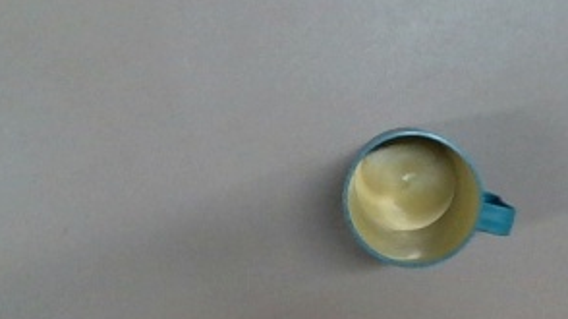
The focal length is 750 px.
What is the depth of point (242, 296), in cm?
55.2
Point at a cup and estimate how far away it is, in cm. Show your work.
Location: (418, 203)
Opposite edges: (348, 224), (476, 170)
Span in the image = sqrt((476 - 348)**2 + (224 - 170)**2) = 139 px
True span ~ 9.4 cm
Distance = focal length * true span / span in the image = 750 * 9.4 / 139 = 50.7 cm
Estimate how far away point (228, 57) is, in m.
0.515
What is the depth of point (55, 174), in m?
0.529
